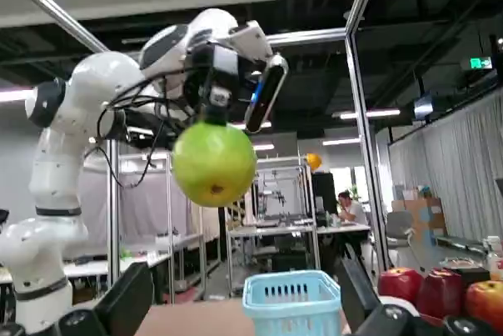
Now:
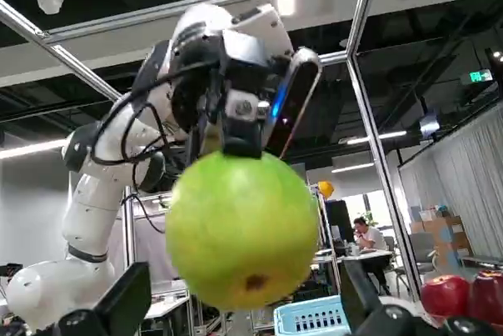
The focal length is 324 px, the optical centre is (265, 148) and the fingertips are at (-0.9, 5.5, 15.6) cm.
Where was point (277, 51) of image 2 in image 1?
[259, 54]
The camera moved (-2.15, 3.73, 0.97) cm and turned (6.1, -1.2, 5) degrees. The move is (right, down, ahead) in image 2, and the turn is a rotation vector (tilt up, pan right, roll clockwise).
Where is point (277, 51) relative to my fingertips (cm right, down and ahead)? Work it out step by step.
In image 1: (259, 54)
Lens distortion: small
Corrected for the turn = (259, 54) rotated by (-6.1, 1.2, -5) degrees = (259, 91)
Shift in y = 91 - 51 = 40 px
Pixels from centre = 91 - 148 = -57 px
Depth = (focal length * move down - pixels from centre * move ahead) / shift = (324 * 3.73 - (-57) * 0.97) / 40 = (1208.52 - (-55.29)) / 40 = 1263.81 / 40 = 31.6 cm
Right of the camera = (x - centre x) * depth / focal length = (277 - 265) * 31.6 / 324 = 1.2 cm
Down from the camera = (y - centre y) * depth / focal length = (51 - 148) * 31.6 / 324 = -9.5 cm
Offset = (right, down, depth) - fingertips = (1.2, -9.5, 31.6) - (-0.9, 5.5, 15.6) = (2.1, -15.0, 16.0) cm
Would the fingertips close on that exact spot? no
